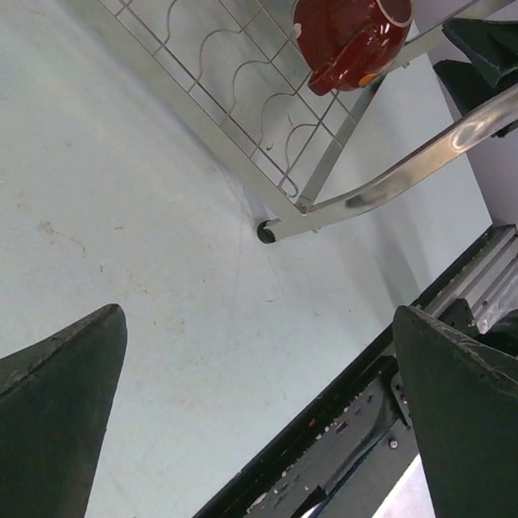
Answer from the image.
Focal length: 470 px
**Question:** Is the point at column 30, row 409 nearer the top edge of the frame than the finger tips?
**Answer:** No.

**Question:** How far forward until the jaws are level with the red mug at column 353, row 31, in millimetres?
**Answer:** I'd say 365mm.

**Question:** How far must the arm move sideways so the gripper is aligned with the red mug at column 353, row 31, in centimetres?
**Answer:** Around 8.9cm right.

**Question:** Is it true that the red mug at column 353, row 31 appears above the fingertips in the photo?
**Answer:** Yes.

